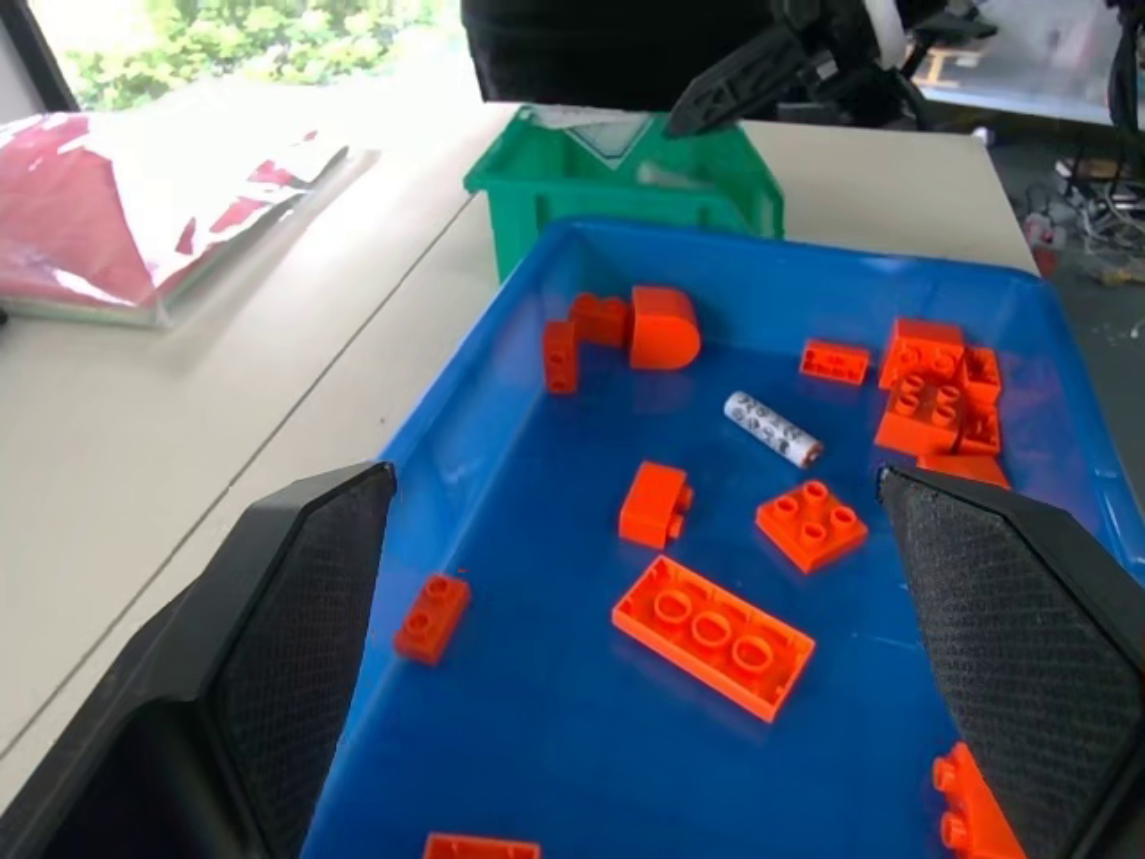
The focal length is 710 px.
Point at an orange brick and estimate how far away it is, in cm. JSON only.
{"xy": [702, 627], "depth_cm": 23.2}
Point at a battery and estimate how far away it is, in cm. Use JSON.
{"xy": [745, 410], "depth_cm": 30.4}
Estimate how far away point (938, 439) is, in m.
0.288
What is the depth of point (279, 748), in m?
0.065
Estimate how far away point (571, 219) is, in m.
0.348
